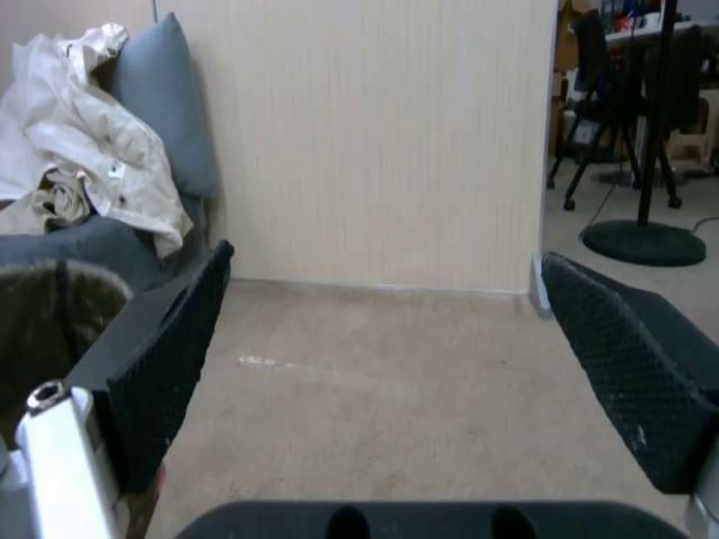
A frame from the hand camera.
So which is further, the point at 693,297 or the point at 297,463? Answer in a sentence. -> The point at 693,297 is farther.
Tell me which of the point at 624,204 and the point at 500,428 is more distant from the lens. Answer in a sentence. -> The point at 624,204 is more distant.
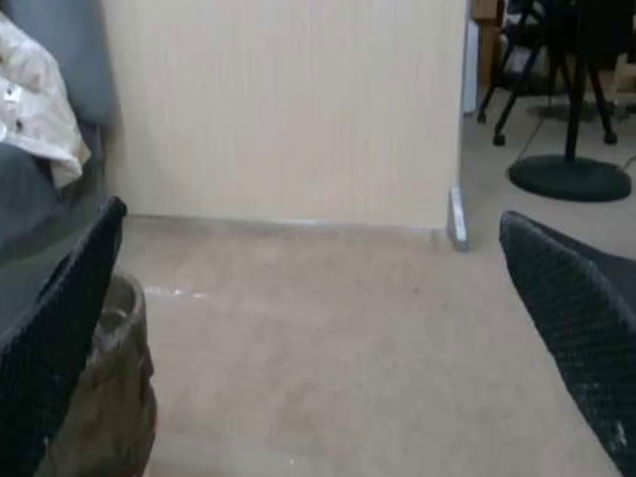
So which is further, the trash can near 107,415 or the point at 579,161? Answer in a sentence. -> The point at 579,161 is farther.
Tell me which of the point at 416,372 and the point at 135,27 is more distant from the lens. Answer in a sentence. -> The point at 135,27 is more distant.
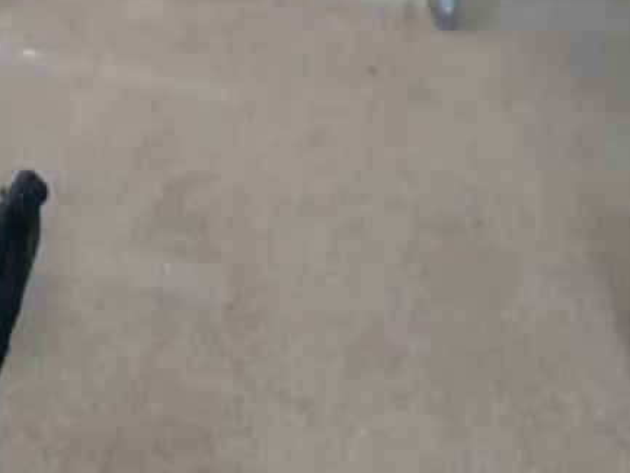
So which is further, the point at 399,208 or the point at 338,48? Answer in a sentence. -> The point at 338,48 is farther.
Tell me which of the point at 547,93 and the point at 194,447 is more distant from the lens. Answer in a sentence. -> The point at 547,93 is more distant.
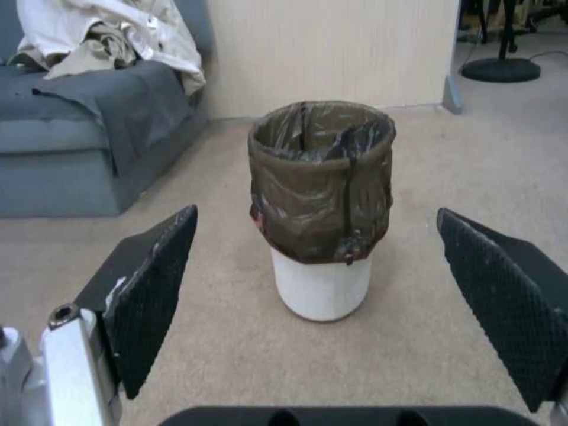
So which is further, the bin near 322,207 or the point at 495,149? Answer in a sentence. -> The point at 495,149 is farther.
Tell me which of the point at 541,149 and the point at 554,113 is more distant from the lens. Answer in a sentence. -> The point at 554,113 is more distant.
